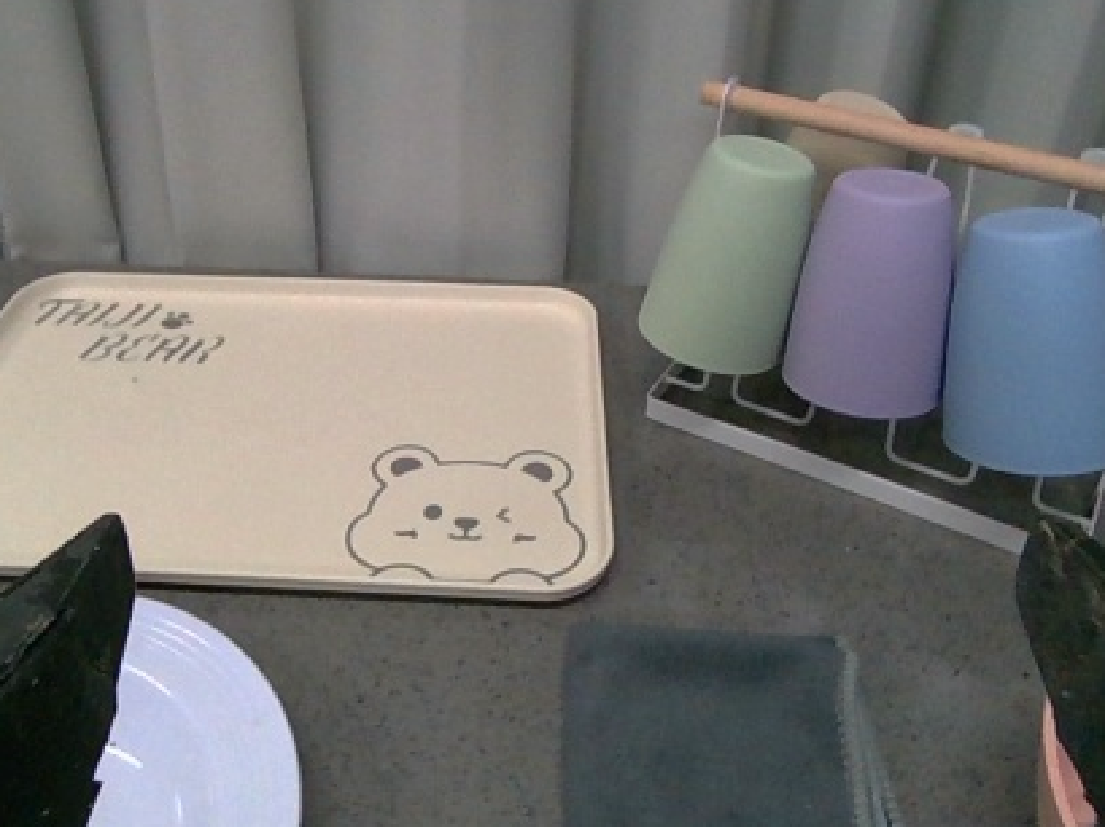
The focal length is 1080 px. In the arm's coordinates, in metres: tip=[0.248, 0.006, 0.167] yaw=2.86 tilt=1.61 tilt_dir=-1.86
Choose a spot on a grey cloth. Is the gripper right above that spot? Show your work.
Grey cloth: at (715, 774)
Going straight down, the gripper lands: below the image
Error right in the image ≈ 0.082 m
Error up in the image ≈ 0.200 m
Image right, in the arm's axes = (cos(yaw), sin(yaw)) = (cos(2.86), sin(2.86)) = (-0.961, 0.278)
Image up, in the arm's axes = (-sin(yaw), cos(yaw)) = (-0.278, -0.961)
Move = error right · image right + error up · image up = 0.082 · (-0.961, 0.278) + 0.200 · (-0.278, -0.961) = (-0.134, -0.169) m
Goal = tip + move = (0.248, 0.006) + (-0.134, -0.169) = (0.114, -0.163) m
Length of the move = √((-0.134)² + (-0.169)²) = 0.216 m
Lined up (within 0.02 m)? 0.216 ≥ 0.02, so no
